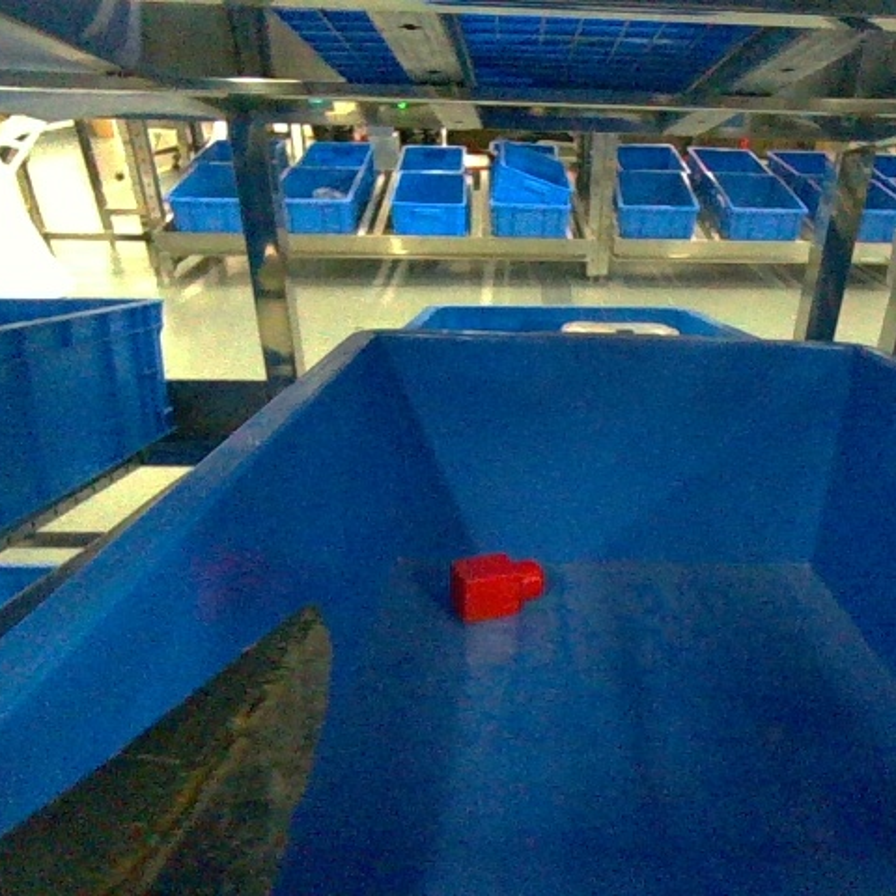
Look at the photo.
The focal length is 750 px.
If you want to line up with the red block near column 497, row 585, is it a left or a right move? Left.
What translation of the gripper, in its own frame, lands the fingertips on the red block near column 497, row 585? Left by 50 mm, then down by 236 mm, then forward by 297 mm.
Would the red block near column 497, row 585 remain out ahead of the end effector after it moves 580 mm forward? No.
